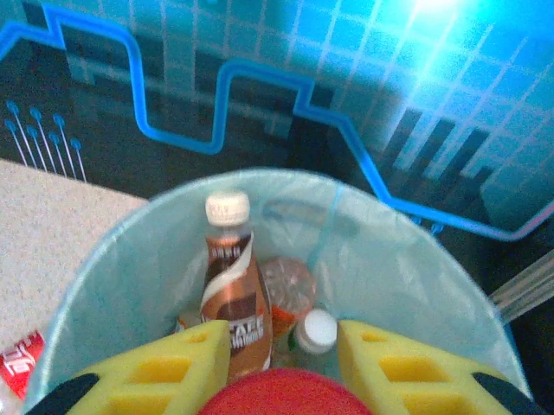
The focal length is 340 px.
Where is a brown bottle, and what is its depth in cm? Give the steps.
Position in the image: (235, 297)
Edges: (204, 291), (263, 279)
Apparent size = sqrt((263 - 204)^2 + (291 - 279)^2) = 60 px
True size ≈ 4.5 cm
Distance from the camera = focal length * true size / apparent size = 340 * 4.5 / 60 = 25.5 cm
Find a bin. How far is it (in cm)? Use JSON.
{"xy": [383, 272], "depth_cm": 28.4}
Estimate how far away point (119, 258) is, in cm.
20.8
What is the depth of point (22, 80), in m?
0.479
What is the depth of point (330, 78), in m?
0.397
